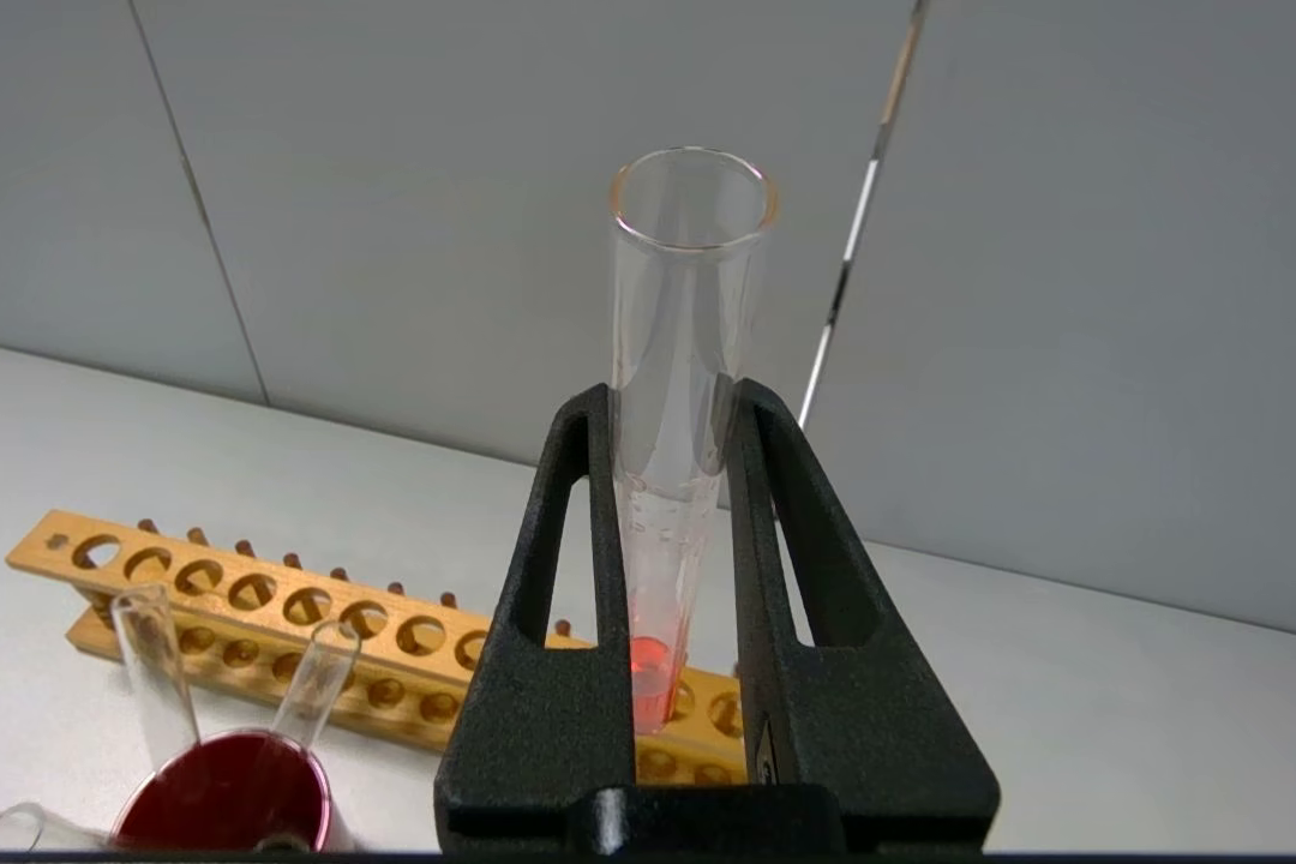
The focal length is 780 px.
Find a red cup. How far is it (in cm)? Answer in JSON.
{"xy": [239, 796], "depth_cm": 32.6}
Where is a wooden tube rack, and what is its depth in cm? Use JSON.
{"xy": [249, 601], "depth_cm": 38.9}
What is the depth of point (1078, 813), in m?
0.40
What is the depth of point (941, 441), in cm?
46.3
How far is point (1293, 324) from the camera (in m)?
0.36
